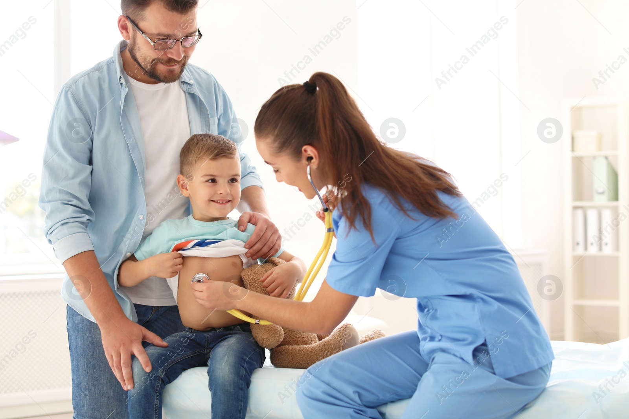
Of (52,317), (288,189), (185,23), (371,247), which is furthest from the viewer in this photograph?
(288,189)

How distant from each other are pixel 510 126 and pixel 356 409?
3440 millimetres

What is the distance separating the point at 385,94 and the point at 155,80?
2552 mm

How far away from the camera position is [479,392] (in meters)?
1.08

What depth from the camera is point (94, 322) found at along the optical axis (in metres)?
1.42

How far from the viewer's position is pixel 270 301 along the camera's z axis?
130 cm

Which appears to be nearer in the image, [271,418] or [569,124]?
[271,418]

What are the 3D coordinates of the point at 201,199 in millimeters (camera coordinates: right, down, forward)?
(-347, -30, 1522)

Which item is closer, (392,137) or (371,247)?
(371,247)

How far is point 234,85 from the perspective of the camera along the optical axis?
3.27 metres

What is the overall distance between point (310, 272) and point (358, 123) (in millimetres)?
478

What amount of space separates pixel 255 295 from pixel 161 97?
0.73 m

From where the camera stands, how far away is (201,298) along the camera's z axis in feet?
4.42

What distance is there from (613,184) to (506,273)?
121 inches

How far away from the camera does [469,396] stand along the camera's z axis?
1084 millimetres

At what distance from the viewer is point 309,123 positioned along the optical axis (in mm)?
1251

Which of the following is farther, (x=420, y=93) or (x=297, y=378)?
(x=420, y=93)

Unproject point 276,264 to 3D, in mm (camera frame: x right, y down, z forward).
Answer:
(-120, 173, 1549)

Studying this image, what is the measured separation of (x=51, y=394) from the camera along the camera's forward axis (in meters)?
2.71

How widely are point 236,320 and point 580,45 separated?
3.90m

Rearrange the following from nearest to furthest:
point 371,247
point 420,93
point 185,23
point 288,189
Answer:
1. point 371,247
2. point 185,23
3. point 288,189
4. point 420,93

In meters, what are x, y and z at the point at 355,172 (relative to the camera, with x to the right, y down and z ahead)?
(0.10, -0.09, 1.17)

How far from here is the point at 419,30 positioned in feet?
12.9
